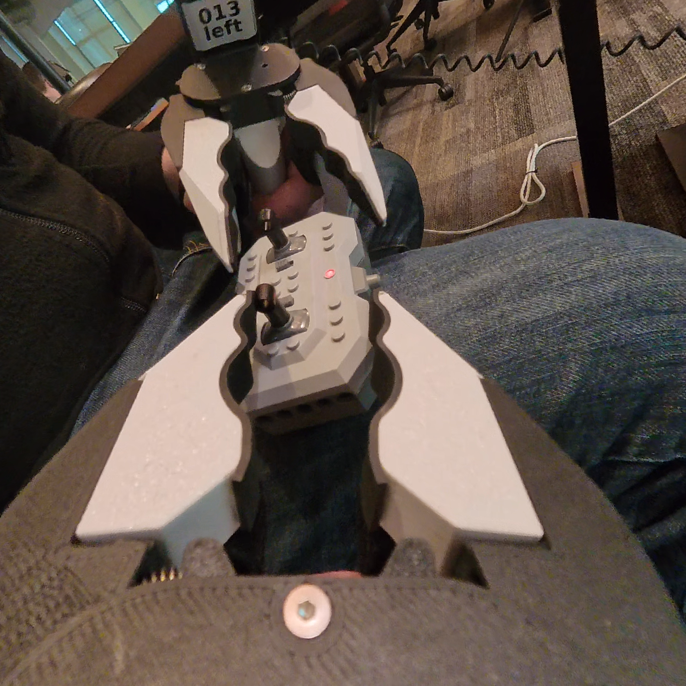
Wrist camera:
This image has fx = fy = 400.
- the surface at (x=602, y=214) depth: 94 centimetres
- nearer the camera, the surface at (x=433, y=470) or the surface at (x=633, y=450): the surface at (x=433, y=470)
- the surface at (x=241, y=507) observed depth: 7 centimetres
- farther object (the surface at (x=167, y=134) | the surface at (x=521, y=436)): the surface at (x=167, y=134)
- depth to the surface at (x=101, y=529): 6 centimetres
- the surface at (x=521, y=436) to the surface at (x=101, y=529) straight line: 8 centimetres
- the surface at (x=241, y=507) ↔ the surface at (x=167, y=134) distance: 21 centimetres
